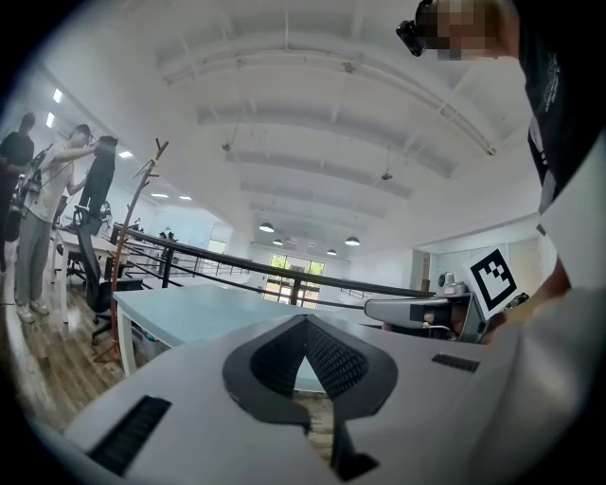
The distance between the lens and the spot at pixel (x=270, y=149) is 3.36 m.
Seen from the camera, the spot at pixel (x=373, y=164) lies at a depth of 3.10 m.
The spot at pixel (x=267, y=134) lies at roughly 2.84 m from the camera.
